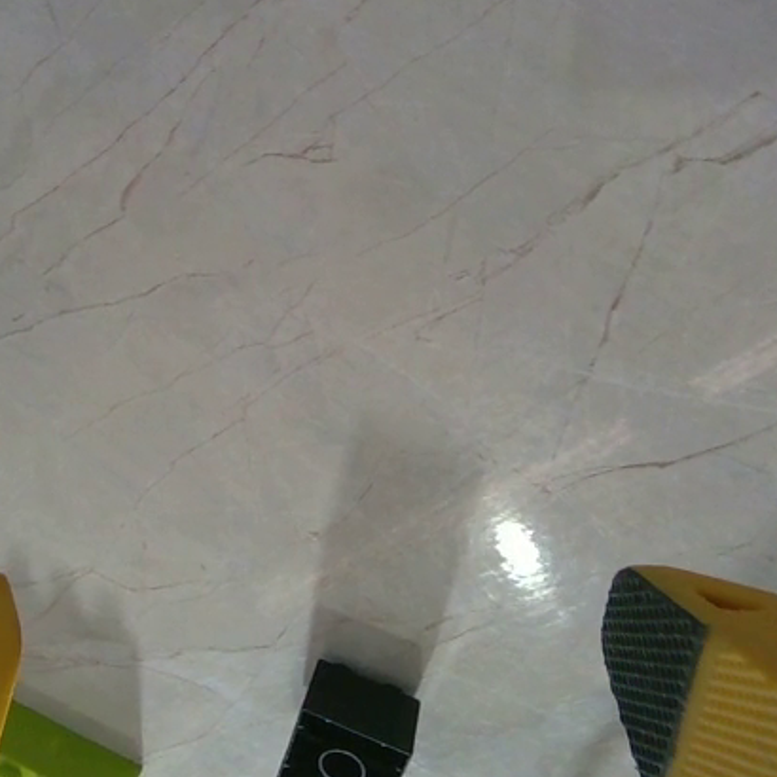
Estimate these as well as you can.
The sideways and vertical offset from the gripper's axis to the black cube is 0.01 m right and 0.11 m down.
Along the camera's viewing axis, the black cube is 0.20 m out.
